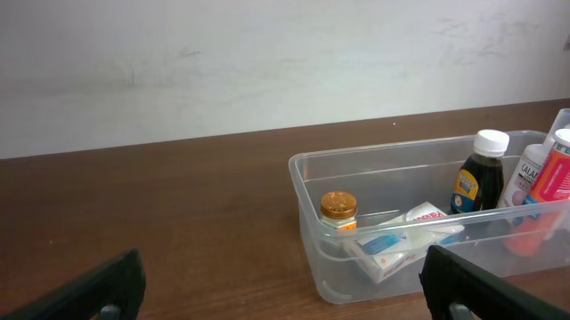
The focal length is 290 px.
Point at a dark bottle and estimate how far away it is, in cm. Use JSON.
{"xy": [477, 190], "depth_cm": 32.5}
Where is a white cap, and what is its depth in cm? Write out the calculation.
Location: (492, 139)
Edges: (488, 155), (494, 129)
Span in the image = √((494 - 488)² + (155 - 129)²) = 27 px
True span ≈ 3.0 cm
Depth = focal length · true span / span in the image = 290 · 3.0 / 27 = 32.2 cm
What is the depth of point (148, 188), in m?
0.451
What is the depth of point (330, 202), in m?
0.321
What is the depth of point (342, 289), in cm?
25.2
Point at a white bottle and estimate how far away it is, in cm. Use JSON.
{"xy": [529, 167], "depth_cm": 31.9}
